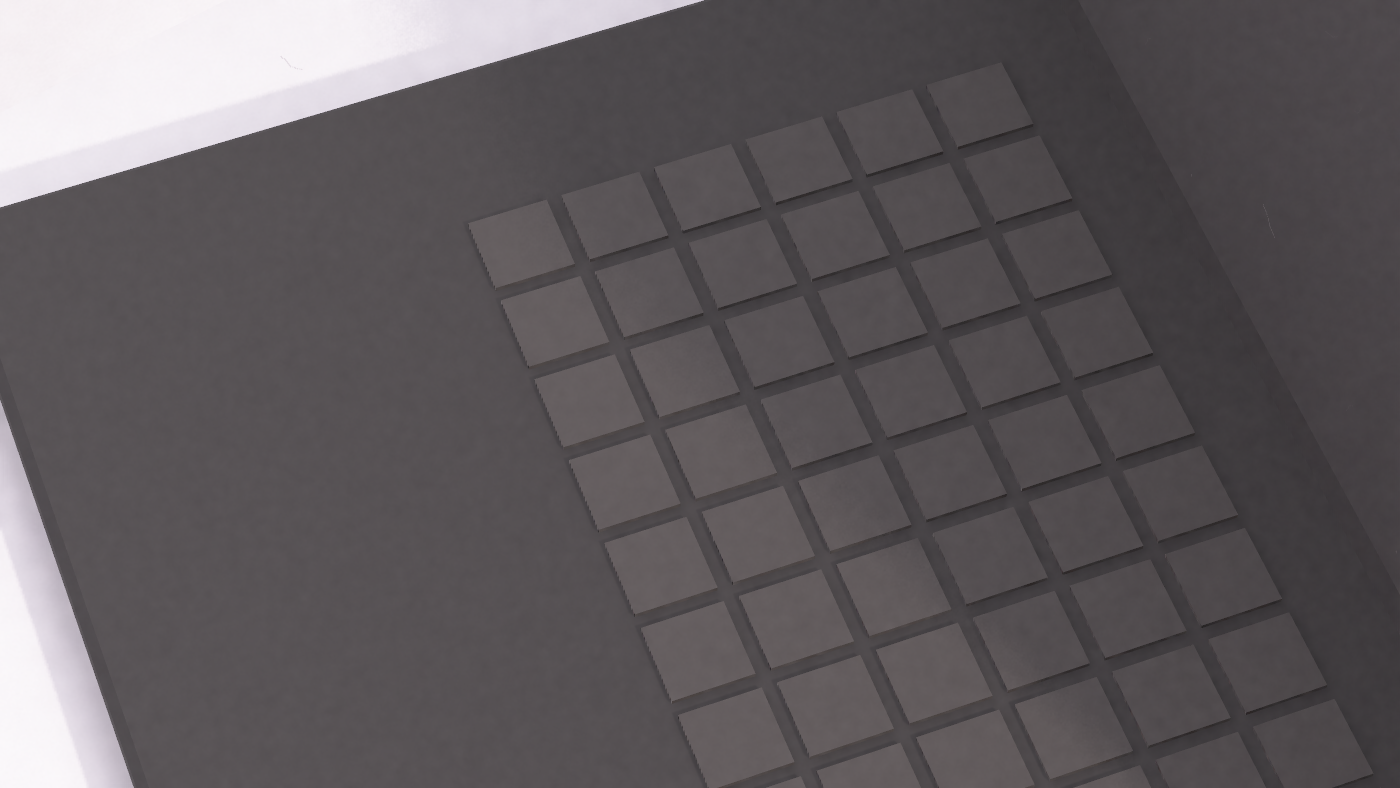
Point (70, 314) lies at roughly 79.3 centimetres from the camera.
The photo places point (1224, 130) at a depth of 77.6 centimetres.
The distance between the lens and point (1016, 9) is 83.4 centimetres.
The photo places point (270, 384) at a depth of 78.5 centimetres.
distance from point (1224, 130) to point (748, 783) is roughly 15.1 centimetres
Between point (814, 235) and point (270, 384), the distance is 10.8 centimetres.
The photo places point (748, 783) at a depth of 74.0 centimetres.
